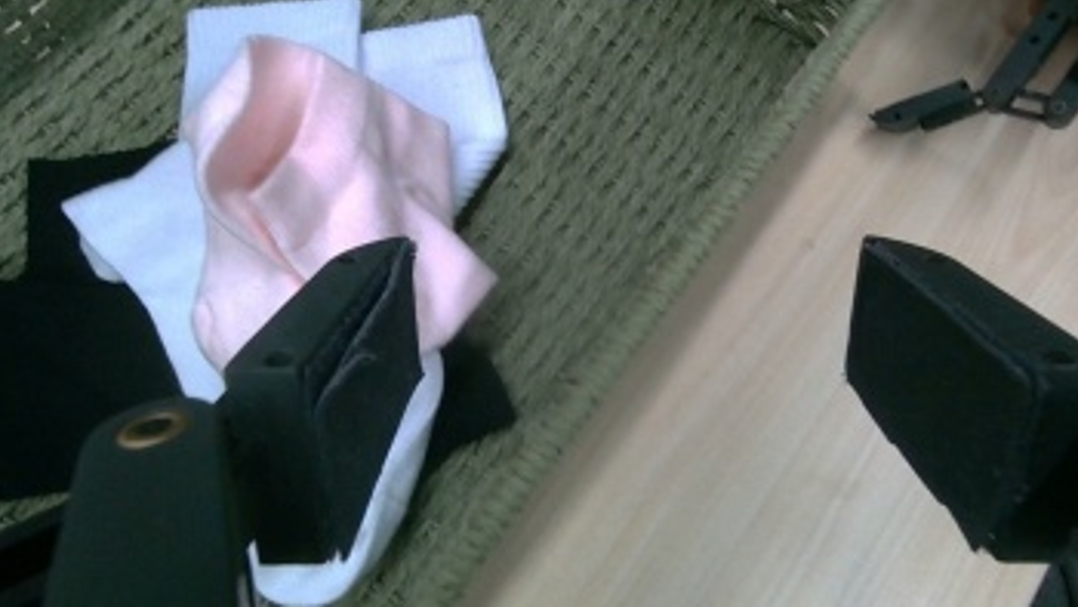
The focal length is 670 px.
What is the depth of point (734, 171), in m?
0.161
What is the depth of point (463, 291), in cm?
21.0
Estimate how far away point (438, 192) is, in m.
0.235
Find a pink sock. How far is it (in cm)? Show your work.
Position in the image: (321, 155)
Edges: (207, 203), (450, 186)
Size in pixels = √((450 − 207)² + (203 − 186)²) = 244 px
Physical size ≈ 7.7 cm
Depth = focal length × physical size ÷ size in pixels = 670 × 7.7 ÷ 244 = 21.1 cm
